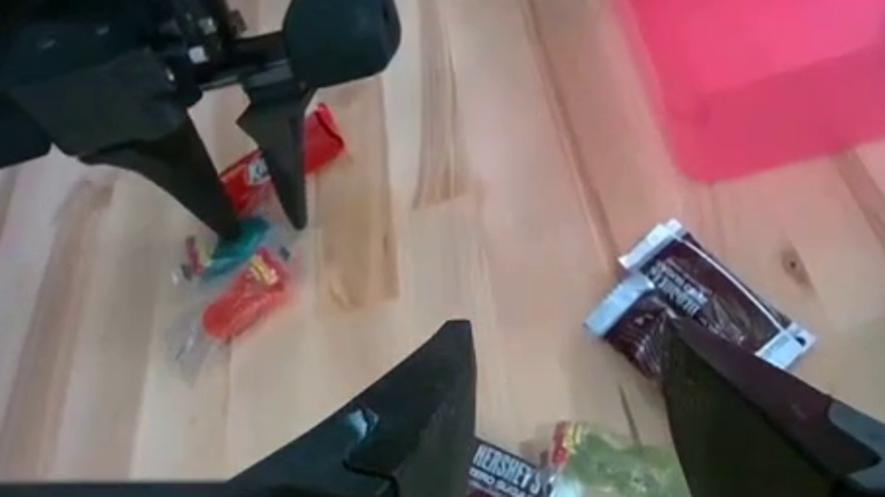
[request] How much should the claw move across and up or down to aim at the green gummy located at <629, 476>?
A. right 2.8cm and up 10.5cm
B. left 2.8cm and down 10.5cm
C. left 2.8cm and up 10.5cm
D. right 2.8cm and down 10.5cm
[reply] D
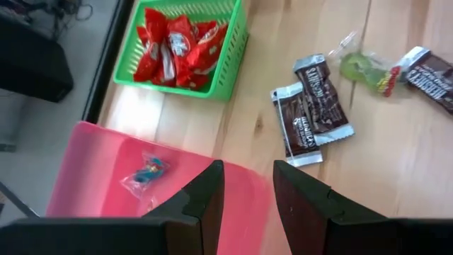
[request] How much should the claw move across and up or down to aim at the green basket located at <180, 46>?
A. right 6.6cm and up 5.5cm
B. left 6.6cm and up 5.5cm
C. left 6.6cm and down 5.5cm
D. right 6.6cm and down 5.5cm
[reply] B
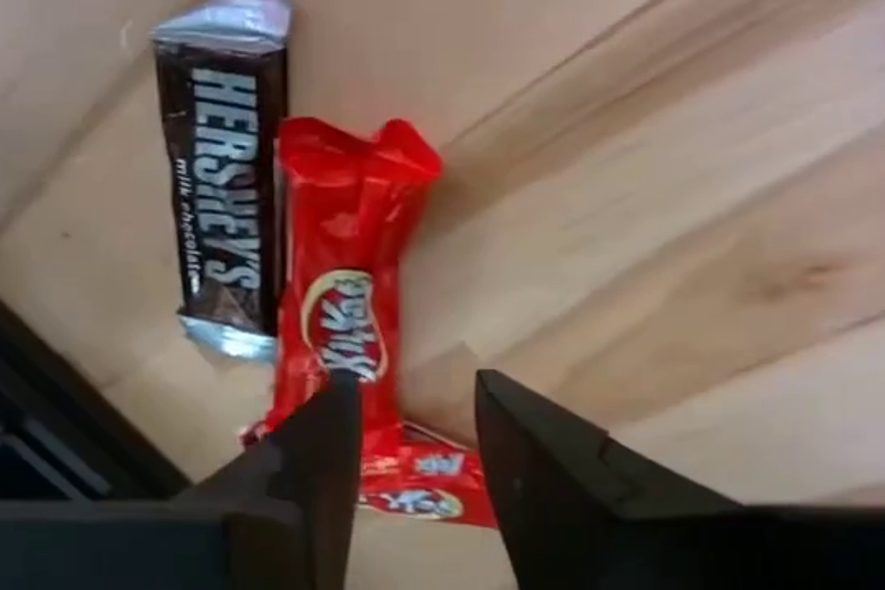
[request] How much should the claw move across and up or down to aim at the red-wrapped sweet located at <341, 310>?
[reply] Left 1.7cm and up 1.1cm
